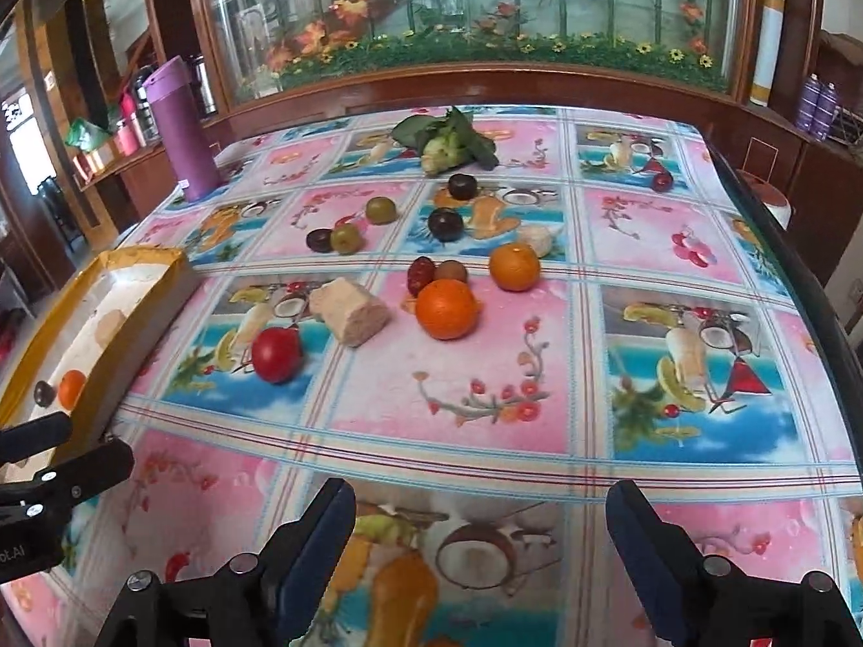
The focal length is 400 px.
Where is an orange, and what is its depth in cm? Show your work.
Position in the image: (445, 306)
Opposite edges: (430, 282), (462, 336)
Span in the image = √((462 − 430)² + (336 − 282)²) = 63 px
Physical span ≈ 3.5 cm
Distance from the camera = focal length × physical span ÷ span in the image = 400 × 3.5 ÷ 63 = 22.2 cm
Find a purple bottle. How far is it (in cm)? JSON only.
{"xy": [197, 178], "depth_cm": 40.0}
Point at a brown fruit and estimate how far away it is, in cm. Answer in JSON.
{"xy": [448, 268], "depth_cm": 23.7}
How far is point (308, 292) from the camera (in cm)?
26.1
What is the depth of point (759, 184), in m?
0.86
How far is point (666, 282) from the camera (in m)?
0.25
